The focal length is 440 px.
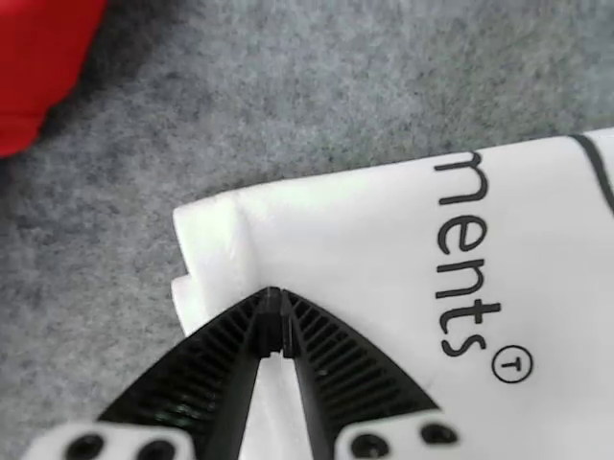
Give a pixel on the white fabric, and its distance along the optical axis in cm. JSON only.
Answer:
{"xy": [384, 249], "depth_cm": 12.0}

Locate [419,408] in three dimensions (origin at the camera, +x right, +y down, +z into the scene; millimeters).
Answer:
(23, 35, 83)

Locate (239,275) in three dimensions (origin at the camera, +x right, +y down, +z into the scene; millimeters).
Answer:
(-16, 14, 119)

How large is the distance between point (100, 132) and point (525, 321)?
13.0 centimetres

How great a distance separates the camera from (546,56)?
118 millimetres

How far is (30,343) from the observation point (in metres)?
0.130

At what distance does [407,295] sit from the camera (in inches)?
4.83

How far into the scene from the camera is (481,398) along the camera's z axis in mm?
127

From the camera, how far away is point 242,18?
0.117 m

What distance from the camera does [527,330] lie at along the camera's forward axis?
0.410 ft

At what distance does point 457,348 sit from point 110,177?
0.359 ft

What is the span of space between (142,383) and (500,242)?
0.097 metres

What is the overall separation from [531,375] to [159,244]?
11.4cm

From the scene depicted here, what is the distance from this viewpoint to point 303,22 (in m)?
0.117

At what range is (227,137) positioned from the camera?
0.122m
